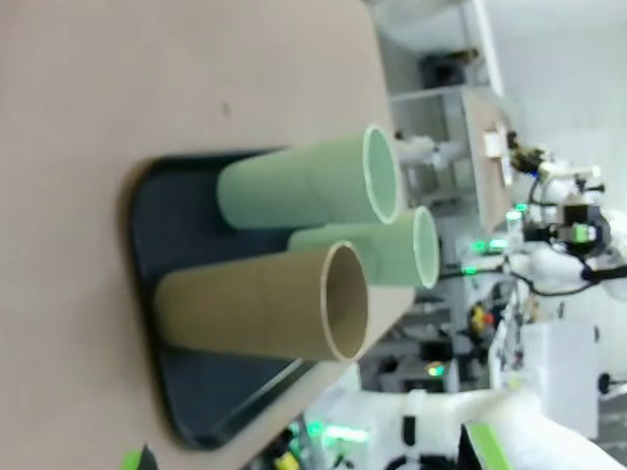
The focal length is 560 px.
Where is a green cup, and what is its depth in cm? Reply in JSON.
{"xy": [336, 182], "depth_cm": 46.2}
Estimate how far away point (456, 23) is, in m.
3.813
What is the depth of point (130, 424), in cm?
41.4
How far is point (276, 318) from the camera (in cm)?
37.9
